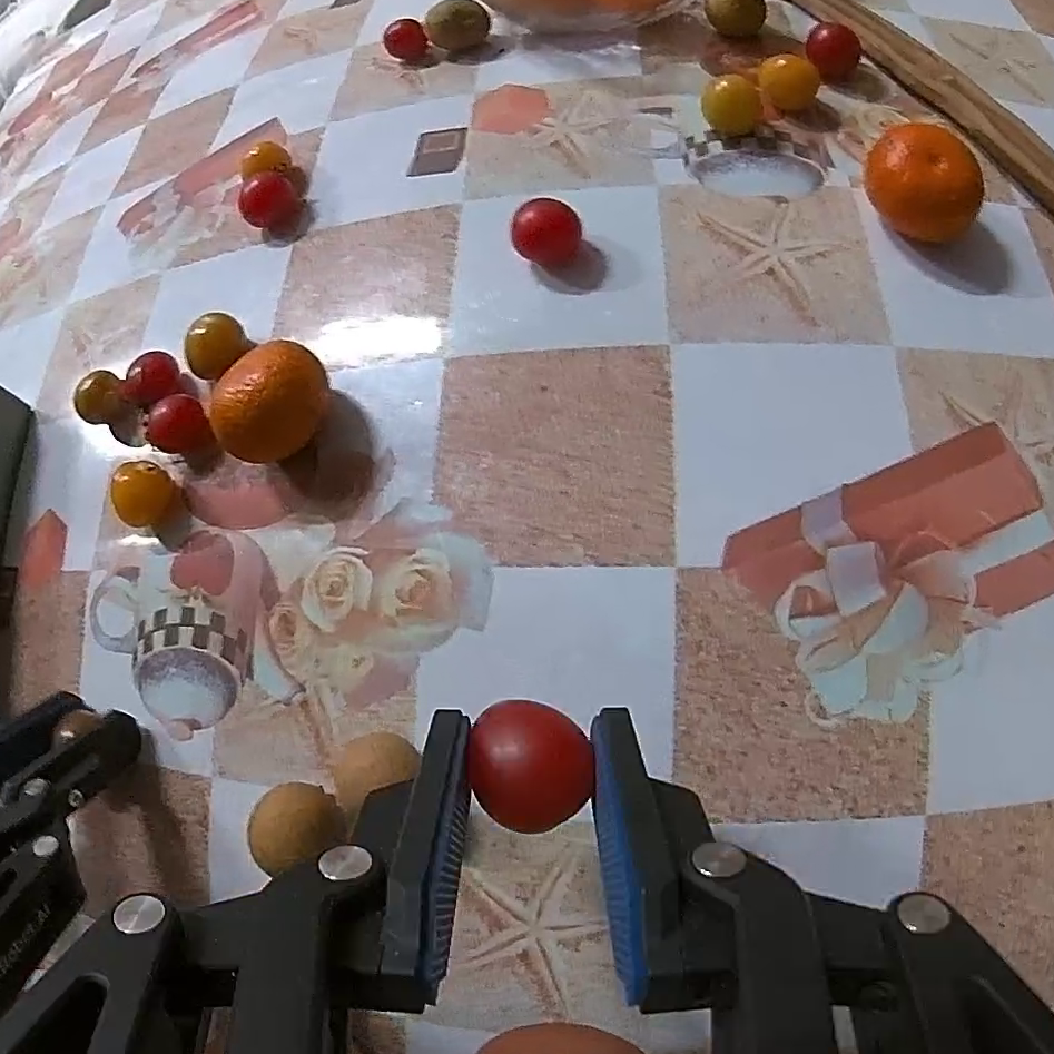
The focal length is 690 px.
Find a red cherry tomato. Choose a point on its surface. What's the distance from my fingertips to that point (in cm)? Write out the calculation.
Where the fingertips would meet: at (532, 749), depth ≈ 12.9 cm
Red cherry tomato: at (528, 752), depth ≈ 10.7 cm
Forward = object depth - fingertip depth = 10.7 - 12.9 = -2.2 cm
Right of the fingertips ≈ -0.1 cm
Down from the fingertips ≈ -0.6 cm
Total distance = √(forward² + right² + down²) = √((-2.2)² + (-0.1)² + (-0.6)²) = 2.3 cm
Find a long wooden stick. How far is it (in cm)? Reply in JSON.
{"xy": [898, 49], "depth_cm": 18.0}
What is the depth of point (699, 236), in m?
0.189
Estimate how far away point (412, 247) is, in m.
0.210
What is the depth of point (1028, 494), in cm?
15.1
